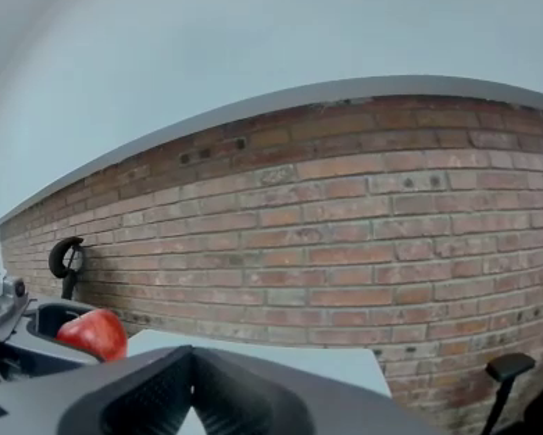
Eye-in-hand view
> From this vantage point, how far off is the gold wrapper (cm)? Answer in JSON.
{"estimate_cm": null}
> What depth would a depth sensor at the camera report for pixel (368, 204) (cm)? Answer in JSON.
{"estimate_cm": 56.2}
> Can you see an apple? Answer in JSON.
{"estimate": true}
